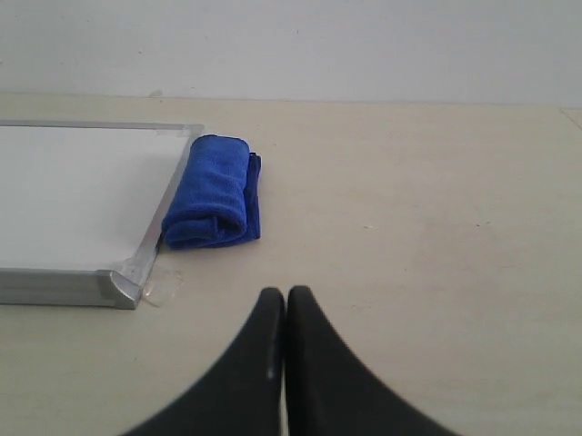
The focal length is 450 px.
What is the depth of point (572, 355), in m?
0.309
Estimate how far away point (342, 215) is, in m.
0.437
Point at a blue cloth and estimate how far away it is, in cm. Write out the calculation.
Location: (211, 191)
Edges: (177, 191), (258, 192)
Size in pixels = sqrt((258 - 177)**2 + (192 - 191)**2) = 81 px
Physical size ~ 7.8 cm
Distance = focal length * physical size / size in pixels = 450 * 7.8 / 81 = 43.3 cm
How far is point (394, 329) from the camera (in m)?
0.326
